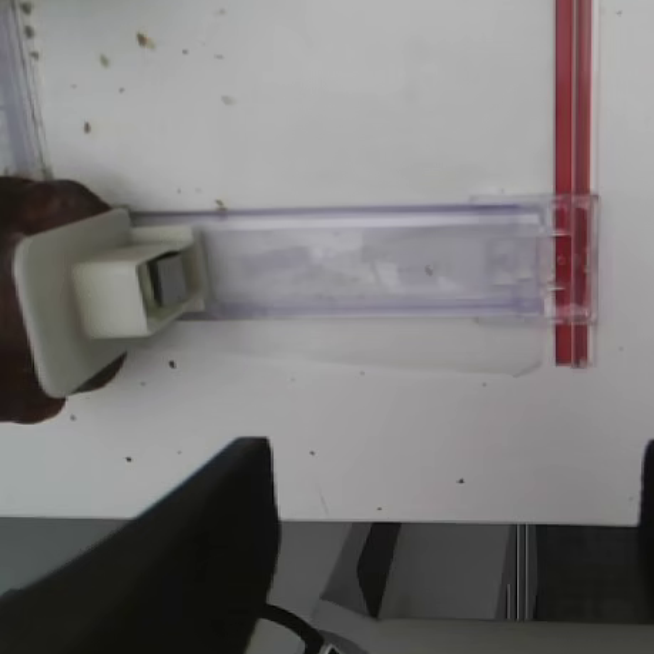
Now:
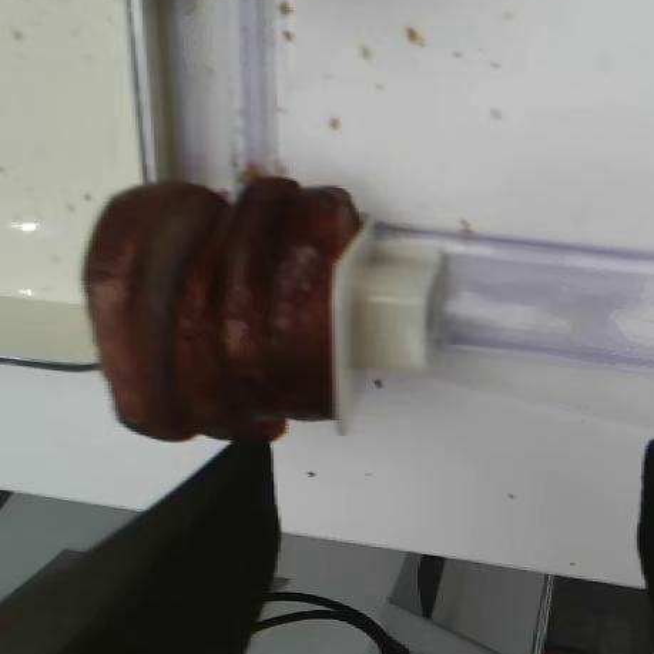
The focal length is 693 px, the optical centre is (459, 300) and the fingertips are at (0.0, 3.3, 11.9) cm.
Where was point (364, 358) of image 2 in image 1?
[85, 328]
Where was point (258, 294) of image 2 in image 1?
out of view
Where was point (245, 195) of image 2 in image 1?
out of view
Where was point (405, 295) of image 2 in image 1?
[117, 265]
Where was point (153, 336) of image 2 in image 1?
out of view
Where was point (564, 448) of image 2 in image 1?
[347, 400]
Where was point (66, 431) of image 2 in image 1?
out of view
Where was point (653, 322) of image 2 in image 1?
[401, 271]
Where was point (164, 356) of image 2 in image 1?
out of view
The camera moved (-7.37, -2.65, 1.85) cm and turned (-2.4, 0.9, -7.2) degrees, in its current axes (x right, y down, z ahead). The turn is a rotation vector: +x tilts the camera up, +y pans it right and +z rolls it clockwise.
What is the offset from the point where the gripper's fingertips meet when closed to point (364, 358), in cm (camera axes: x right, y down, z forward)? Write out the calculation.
Match in image 1: (85, 328)
Lens distortion: small
With the camera's turn undone = (85, 328) rotated by (2.4, -0.9, 7.2) degrees = (72, 251)
Disparity in x = 72 − 364 = -292 px
Pixels from centre = 72 − 459 = -387 px
Depth = (focal length × move right − pixels from centre × move ahead) / disparity = (693 × (-7.37) − (-387) × 1.85) / (-292) = (-5107.41 − (-715.95)) / (-292) = -4391.46 / (-292) = 15.0 cm
Right of the camera = (x − centre x) × depth / focal length = (364 − 459) × 15.0 / 693 = -2.1 cm
Down from the camera = (y − centre y) × depth / focal length = (358 − 300) × 15.0 / 693 = 1.3 cm
From the fingertips = (right, down, depth) − fingertips = (-2.1, 1.3, 15.0) − (0.0, 3.3, 11.9) = (-2.1, -2.0, 3.1) cm
Would closing now pinch that exact spot? no
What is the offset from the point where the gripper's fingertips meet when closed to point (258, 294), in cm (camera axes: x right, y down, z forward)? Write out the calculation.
Match in image 1: out of view, so can't triangulate
Depth by eye ≈ 14.3 cm
Right of the camera = (x − centre x) × depth / focal length = (258 − 459) × 14.3 / 693 = -4.1 cm
Down from the camera = (y − centre y) × depth / focal length = (294 − 300) × 14.3 / 693 = -0.1 cm
From the fingertips = (right, down, depth) − fingertips = (-4.1, -0.1, 14.3) − (0.0, 3.3, 11.9) = (-4.1, -3.4, 2.4) cm
Would closing now pinch that exact spot? no
